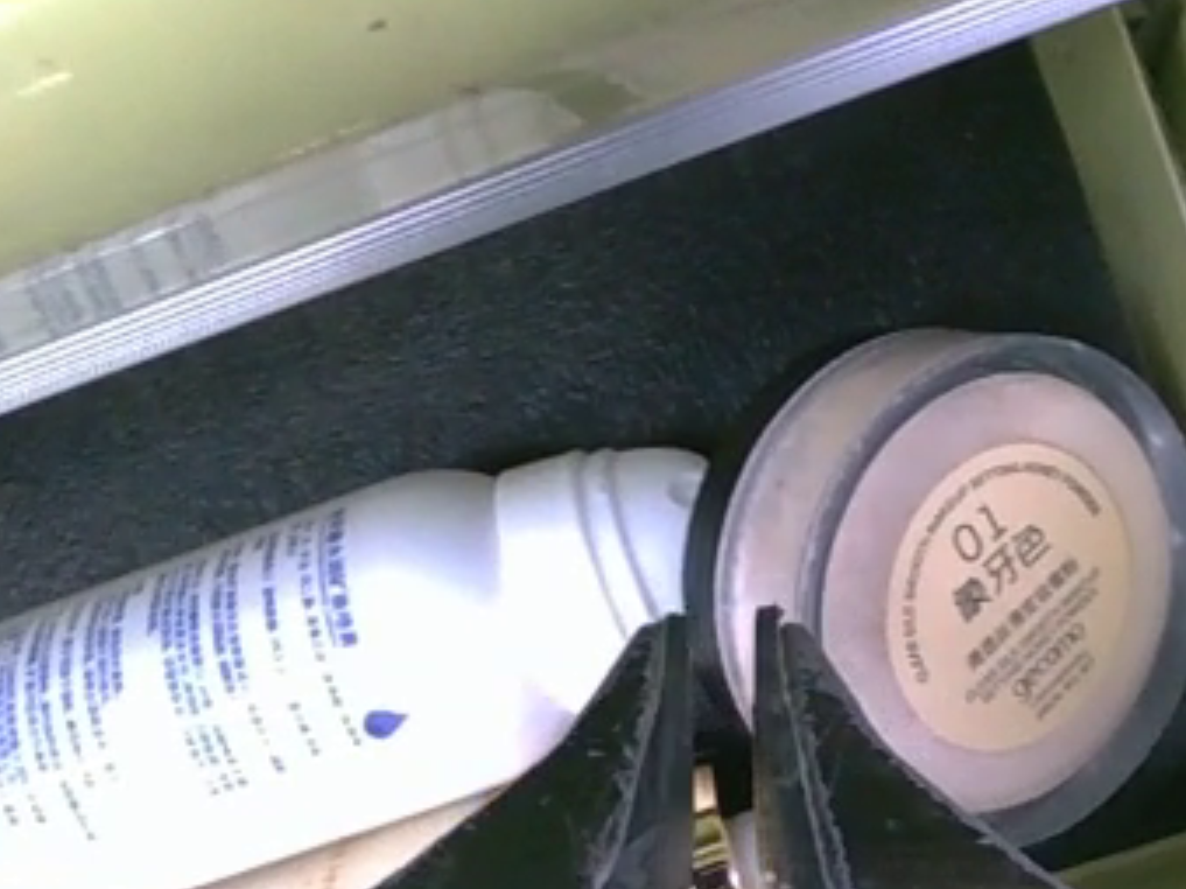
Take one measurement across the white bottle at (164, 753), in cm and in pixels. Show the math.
True span ≈ 4.0 cm
Endpoints: (105, 585), (209, 878)
Span in pixels = sqrt((209 - 105)^2 + (878 - 585)^2) = 311 px
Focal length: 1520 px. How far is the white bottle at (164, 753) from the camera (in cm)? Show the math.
Depth = focal length * true span / span in pixels = 1520 * 4.0 / 311 = 19.5 cm
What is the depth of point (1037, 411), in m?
0.157
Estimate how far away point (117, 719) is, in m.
0.186
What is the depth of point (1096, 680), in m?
0.160
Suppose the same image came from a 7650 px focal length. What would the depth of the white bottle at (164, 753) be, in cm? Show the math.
Depth = focal length * true span / span in pixels = 7650 * 4.0 / 311 = 98.4 cm
